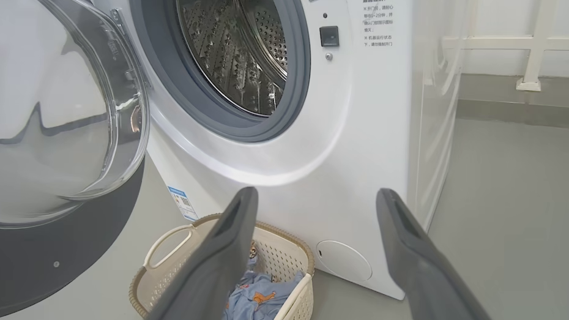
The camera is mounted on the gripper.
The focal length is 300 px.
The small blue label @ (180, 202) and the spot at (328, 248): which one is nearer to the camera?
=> The spot at (328, 248).
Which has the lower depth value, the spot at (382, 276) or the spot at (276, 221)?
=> The spot at (382, 276).
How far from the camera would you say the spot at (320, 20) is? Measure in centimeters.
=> 32.0cm.
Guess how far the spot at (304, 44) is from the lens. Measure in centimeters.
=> 34.8cm.
